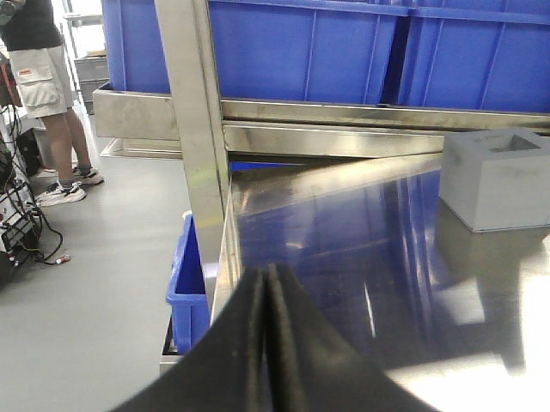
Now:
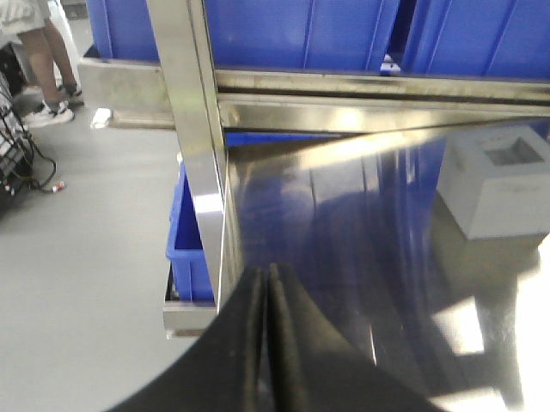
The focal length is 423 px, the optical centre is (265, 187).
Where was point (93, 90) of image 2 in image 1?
[105, 118]
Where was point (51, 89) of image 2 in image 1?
[67, 170]
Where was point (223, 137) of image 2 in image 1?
[227, 161]
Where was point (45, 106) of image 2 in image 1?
[58, 186]
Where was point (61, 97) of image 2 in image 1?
[75, 178]
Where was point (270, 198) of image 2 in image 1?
[271, 207]
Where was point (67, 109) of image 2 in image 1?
[79, 188]
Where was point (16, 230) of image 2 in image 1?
[15, 301]
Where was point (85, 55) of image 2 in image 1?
[100, 89]
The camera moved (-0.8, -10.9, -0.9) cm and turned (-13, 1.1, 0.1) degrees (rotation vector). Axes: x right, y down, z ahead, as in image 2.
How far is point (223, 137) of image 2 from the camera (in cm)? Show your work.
In image 1: (227, 161)
Lens distortion: small
With the camera's turn undone = (227, 161) rotated by (13, -1.1, -0.1) degrees = (217, 61)
Shift in y = 61 − 137 = -76 px
Pixels from centre = 61 − 187 = -126 px
Depth = (focal length × move down − pixels from centre × move ahead) / shift = (423 × (-10.9) − (-126) × (-0.9)) / (-76) = (-4610.7 − 113.4) / (-76) = -4724.1 / (-76) = 62.2 cm
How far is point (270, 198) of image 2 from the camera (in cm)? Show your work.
In image 1: (271, 207)
Lens distortion: small
With the camera's turn undone = (271, 207) rotated by (13, -1.1, -0.1) degrees = (263, 110)
Shift in y = 110 − 198 = -88 px
Pixels from centre = 110 − 187 = -77 px
Depth = (focal length × move down − pixels from centre × move ahead) / shift = (423 × (-10.9) − (-77) × (-0.9)) / (-88) = (-4610.7 − 69.3) / (-88) = -4680 / (-88) = 53.2 cm
